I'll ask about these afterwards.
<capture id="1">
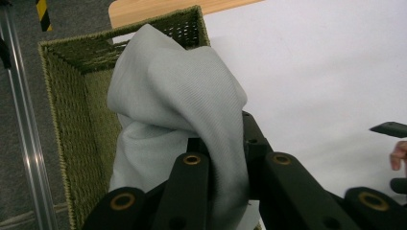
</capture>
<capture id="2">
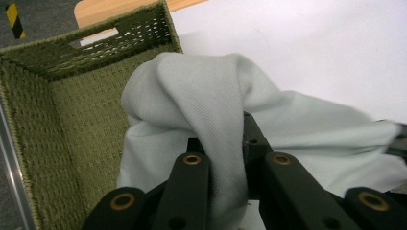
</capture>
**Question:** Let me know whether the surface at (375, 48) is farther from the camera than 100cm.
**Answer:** No

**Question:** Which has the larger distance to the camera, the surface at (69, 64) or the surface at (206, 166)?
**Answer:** The surface at (69, 64)

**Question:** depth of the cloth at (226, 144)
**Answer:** About 8.2cm

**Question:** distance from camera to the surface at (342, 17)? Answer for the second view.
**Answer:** About 44.9cm

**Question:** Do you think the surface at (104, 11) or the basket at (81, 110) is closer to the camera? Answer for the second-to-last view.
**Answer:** The basket at (81, 110)

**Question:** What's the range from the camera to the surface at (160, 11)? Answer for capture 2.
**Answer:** About 32.1cm

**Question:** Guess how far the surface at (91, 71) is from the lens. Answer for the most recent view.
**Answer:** About 40.3cm

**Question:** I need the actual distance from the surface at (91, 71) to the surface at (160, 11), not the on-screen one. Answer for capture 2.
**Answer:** About 18.7cm

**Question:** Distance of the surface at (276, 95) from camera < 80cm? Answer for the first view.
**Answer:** Yes

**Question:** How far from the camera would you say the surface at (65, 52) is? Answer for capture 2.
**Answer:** About 34.2cm

